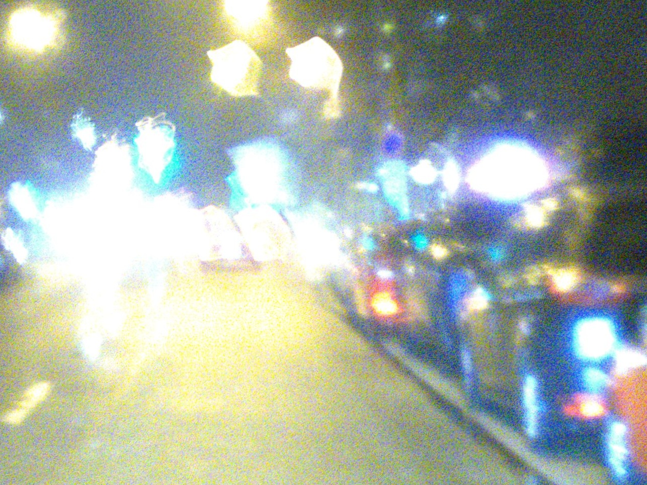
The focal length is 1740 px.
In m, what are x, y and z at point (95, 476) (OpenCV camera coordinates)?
(-1.32, 1.35, 10.01)

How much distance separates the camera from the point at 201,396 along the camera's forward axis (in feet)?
49.3

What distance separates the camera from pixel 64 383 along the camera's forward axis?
615 inches

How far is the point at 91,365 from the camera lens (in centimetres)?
1737

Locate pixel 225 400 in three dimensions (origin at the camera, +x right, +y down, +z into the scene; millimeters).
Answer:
(-821, 1307, 14493)

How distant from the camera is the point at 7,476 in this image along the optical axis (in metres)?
9.97

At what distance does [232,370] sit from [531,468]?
6921mm

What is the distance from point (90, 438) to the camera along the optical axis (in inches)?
467

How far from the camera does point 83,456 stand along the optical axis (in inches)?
433

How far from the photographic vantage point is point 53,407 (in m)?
13.7

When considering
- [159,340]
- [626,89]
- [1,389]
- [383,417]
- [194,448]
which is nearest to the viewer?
[194,448]

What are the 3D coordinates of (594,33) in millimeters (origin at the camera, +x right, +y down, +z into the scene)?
(5529, -4258, 35769)

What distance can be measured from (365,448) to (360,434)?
0.96 meters

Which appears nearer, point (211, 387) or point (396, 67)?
point (211, 387)

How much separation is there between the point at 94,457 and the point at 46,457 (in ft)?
1.01

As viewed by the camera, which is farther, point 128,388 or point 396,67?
point 396,67

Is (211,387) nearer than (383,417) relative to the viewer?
No

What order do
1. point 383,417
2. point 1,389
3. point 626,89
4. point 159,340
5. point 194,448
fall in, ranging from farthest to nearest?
point 626,89 > point 159,340 > point 1,389 > point 383,417 > point 194,448

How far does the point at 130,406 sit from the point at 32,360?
3.96 meters

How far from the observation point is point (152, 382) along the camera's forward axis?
15636mm

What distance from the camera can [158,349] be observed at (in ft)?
64.0

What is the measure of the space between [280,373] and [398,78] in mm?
16879

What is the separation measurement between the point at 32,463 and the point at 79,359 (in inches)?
307
